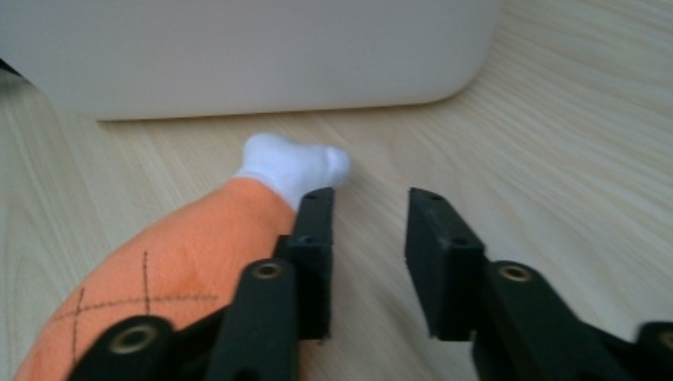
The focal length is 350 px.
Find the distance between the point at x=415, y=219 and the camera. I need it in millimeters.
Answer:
96 mm from the camera.
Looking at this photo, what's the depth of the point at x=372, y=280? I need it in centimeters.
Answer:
It's 14.0 cm away.
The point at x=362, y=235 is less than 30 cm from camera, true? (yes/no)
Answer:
Yes
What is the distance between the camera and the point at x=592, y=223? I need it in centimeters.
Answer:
Looks like 14.0 cm.
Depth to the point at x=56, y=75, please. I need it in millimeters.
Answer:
Somewhere near 171 mm.
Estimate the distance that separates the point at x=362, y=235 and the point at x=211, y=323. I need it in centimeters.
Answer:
My estimate is 9.2 cm.
